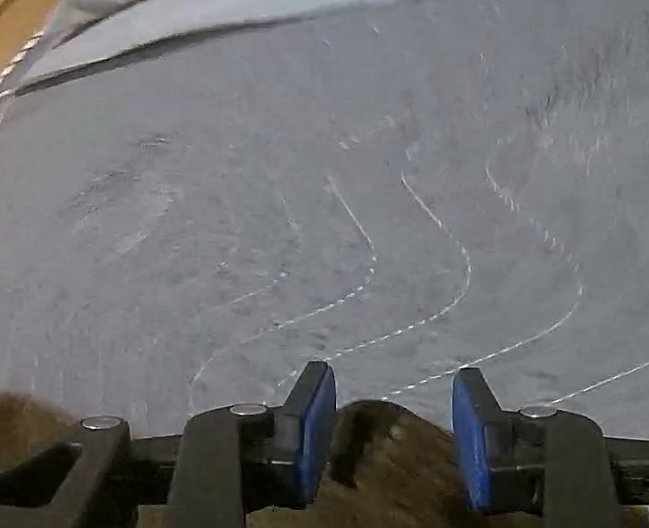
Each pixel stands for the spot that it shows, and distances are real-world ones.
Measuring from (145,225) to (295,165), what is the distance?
0.12 m

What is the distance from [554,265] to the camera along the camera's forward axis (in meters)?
0.25

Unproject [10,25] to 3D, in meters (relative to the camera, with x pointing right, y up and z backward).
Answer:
(-0.610, 0.441, -1.123)

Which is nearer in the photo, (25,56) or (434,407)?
(434,407)

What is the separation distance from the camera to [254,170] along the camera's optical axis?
0.39 meters

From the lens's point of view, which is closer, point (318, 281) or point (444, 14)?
point (318, 281)

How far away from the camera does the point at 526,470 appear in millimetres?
90

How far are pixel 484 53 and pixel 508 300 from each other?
6.40 inches

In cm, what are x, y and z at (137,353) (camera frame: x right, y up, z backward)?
(-10.2, -4.9, -35.2)

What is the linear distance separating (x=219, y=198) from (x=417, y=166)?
0.13 m

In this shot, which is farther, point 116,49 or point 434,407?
point 116,49

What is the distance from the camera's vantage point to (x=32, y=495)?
83 mm

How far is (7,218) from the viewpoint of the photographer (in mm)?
584

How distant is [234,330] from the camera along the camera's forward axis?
1.051ft

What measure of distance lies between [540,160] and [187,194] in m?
0.23

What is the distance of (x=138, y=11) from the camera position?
0.74m

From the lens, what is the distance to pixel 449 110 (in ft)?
1.09
